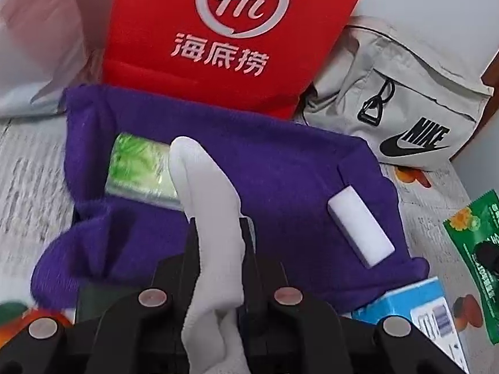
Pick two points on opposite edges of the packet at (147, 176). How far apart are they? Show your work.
Actual span ≈ 5.6 cm
Edges: (141, 202), (156, 141)
Span in pixels = sqrt((156 - 141)^2 + (202 - 141)^2) = 63 px
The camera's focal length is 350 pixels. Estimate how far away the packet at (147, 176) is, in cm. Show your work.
Depth = focal length * actual span / span in pixels = 350 * 5.6 / 63 = 31.1 cm
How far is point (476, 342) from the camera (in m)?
0.30
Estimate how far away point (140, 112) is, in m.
0.34
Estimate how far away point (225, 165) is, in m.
0.37
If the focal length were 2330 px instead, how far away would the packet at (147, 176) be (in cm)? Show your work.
Depth = focal length * actual span / span in pixels = 2330 * 5.6 / 63 = 207.1 cm
